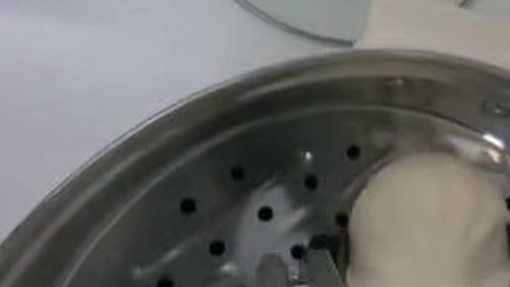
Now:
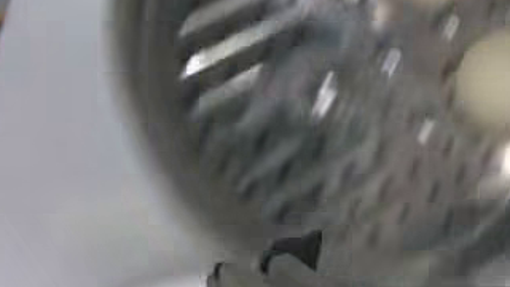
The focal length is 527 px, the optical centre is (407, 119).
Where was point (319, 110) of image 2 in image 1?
out of view
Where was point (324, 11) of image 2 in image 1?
out of view
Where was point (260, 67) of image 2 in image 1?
out of view
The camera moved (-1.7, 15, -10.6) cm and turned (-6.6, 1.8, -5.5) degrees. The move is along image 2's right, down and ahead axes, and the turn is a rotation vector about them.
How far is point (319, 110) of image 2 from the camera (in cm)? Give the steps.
In image 1: out of view, so can't triangulate
Depth by eye: about 34.2 cm
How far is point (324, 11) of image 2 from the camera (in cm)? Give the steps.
In image 1: out of view, so can't triangulate
Depth by eye: about 34.6 cm
